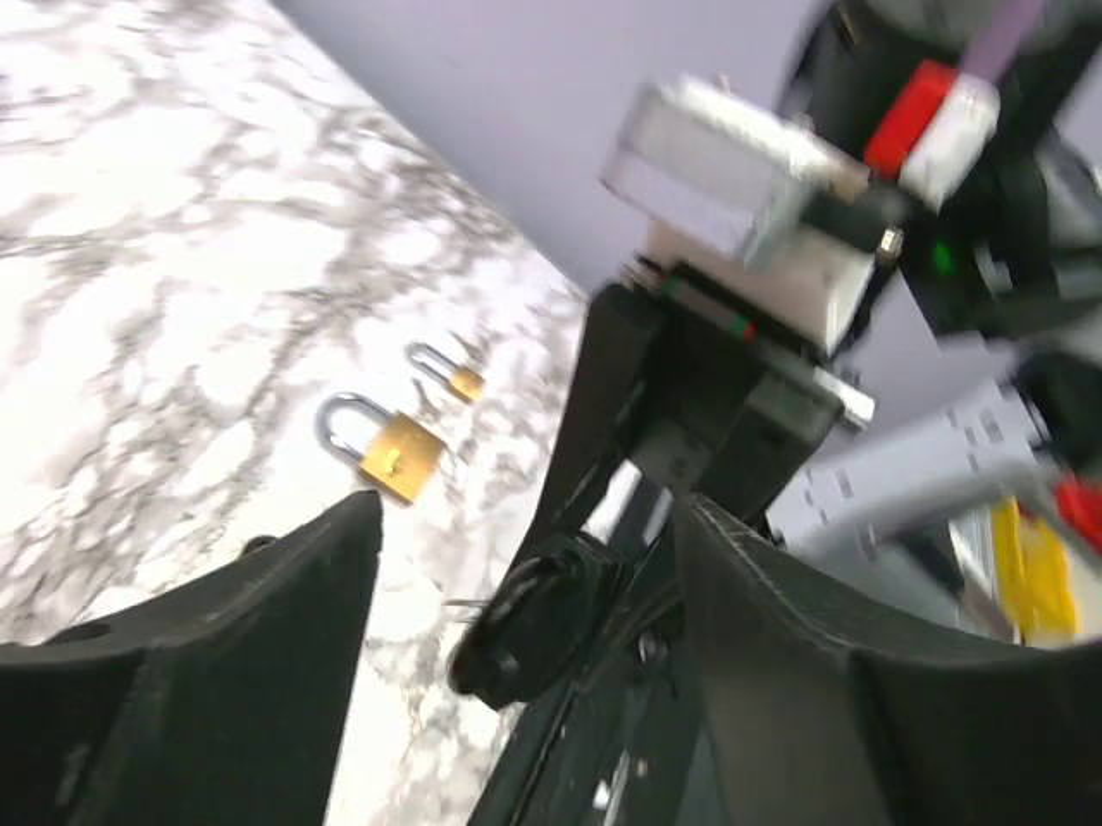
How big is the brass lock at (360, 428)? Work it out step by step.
Physical span ≈ 10.4 cm
Endpoints: (322, 403), (430, 475)
Span in pixels = sqrt((430 - 322)^2 + (475 - 403)^2) = 130 px
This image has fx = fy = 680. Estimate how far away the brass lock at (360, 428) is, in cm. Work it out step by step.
Distance from the camera = focal length * physical span / span in pixels = 680 * 10.4 / 130 = 54.4 cm
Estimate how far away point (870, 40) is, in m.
0.169
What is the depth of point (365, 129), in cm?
73.1
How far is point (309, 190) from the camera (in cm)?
64.4
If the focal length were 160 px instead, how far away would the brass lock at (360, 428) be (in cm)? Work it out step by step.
Distance from the camera = focal length * physical span / span in pixels = 160 * 10.4 / 130 = 12.8 cm
